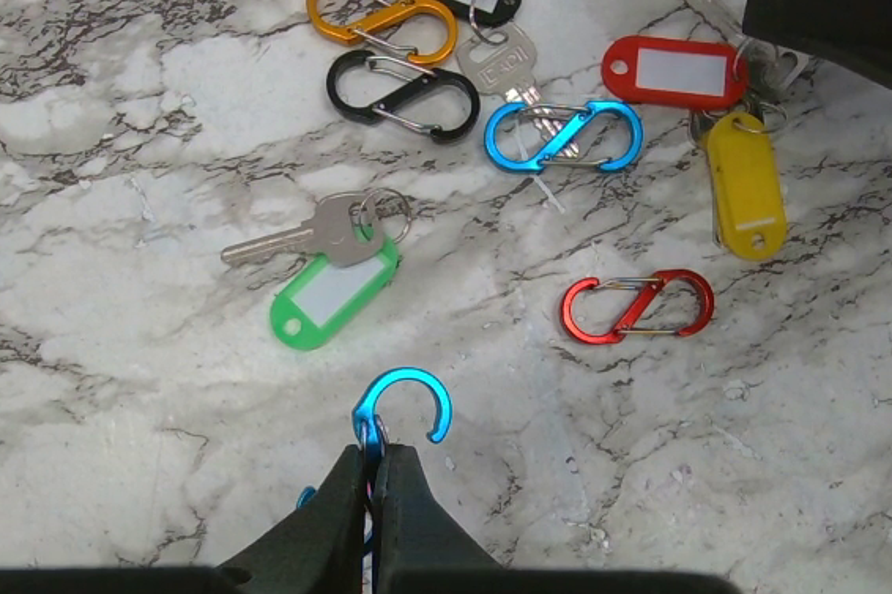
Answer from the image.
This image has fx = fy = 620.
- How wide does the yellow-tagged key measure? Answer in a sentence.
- The real width of the yellow-tagged key is roughly 21 millimetres.
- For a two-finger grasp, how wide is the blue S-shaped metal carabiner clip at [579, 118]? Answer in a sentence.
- For the blue S-shaped metal carabiner clip at [579, 118], the width is 20 millimetres.
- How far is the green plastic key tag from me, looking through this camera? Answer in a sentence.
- In this image, the depth of the green plastic key tag is roughly 200 millimetres.
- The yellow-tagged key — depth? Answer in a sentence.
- In this image, the depth of the yellow-tagged key is roughly 202 millimetres.
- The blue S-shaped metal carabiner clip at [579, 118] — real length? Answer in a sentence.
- The longest visible dimension of the blue S-shaped metal carabiner clip at [579, 118] is 51 millimetres.
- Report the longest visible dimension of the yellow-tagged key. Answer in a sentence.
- The estimate for the length of the yellow-tagged key is 49 millimetres.
